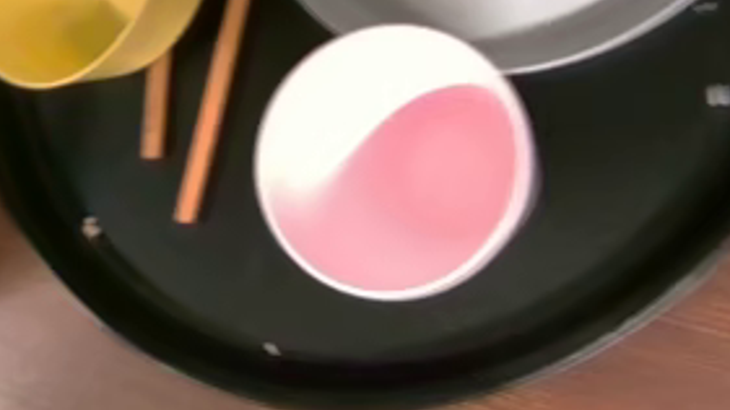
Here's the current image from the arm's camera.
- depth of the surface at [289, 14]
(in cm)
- 34.1 cm
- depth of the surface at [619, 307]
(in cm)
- 29.0 cm
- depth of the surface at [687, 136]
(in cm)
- 29.6 cm
